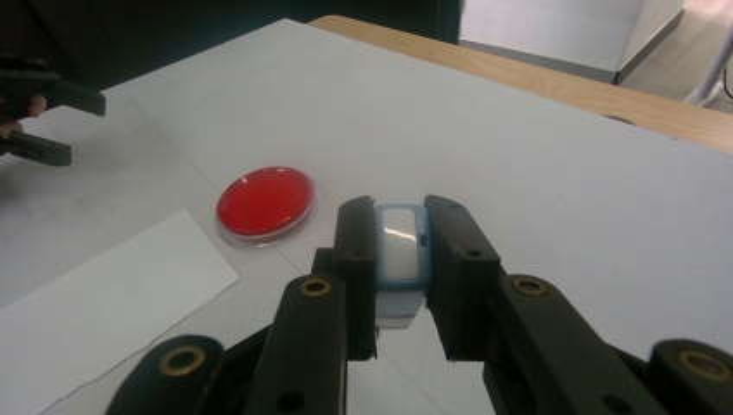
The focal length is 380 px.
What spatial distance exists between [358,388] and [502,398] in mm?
150

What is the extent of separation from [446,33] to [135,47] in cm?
113.1

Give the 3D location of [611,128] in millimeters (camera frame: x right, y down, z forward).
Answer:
(219, -70, 333)

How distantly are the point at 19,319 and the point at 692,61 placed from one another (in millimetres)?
2238

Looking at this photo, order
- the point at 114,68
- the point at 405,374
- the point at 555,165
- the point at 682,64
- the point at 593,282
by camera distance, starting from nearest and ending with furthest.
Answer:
1. the point at 405,374
2. the point at 593,282
3. the point at 555,165
4. the point at 114,68
5. the point at 682,64

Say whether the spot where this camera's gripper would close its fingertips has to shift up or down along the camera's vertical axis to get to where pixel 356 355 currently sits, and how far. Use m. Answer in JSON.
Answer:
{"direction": "down", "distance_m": 0.024}

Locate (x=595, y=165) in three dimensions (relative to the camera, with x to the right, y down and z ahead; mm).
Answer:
(186, -34, 302)

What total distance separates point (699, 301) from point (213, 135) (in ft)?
1.393

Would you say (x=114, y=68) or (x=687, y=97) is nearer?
(x=114, y=68)

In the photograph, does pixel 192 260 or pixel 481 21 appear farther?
pixel 481 21

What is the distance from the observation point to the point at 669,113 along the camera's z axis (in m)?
0.369

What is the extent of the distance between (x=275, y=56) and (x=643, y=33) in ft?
5.376

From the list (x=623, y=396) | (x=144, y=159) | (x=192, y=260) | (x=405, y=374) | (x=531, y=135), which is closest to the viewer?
(x=623, y=396)

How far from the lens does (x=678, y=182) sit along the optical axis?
27.9 centimetres

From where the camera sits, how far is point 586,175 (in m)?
0.294

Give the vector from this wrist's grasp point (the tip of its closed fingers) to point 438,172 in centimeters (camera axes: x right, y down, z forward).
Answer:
(5.3, -3.6, 20.6)

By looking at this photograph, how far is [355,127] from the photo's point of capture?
1.257 ft

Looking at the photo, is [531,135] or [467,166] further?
[531,135]

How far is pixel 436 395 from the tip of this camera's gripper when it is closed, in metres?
0.125

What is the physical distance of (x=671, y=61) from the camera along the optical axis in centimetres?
162.3

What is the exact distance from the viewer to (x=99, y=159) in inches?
15.58

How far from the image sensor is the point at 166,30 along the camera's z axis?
1103 mm

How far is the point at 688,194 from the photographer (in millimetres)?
269

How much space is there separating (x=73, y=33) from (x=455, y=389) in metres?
1.276

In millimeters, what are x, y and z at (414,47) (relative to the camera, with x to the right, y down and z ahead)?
(71, -234, 551)

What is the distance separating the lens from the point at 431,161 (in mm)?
330

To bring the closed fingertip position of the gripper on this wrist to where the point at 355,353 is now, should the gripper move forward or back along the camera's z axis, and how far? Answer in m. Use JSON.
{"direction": "back", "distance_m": 0.035}
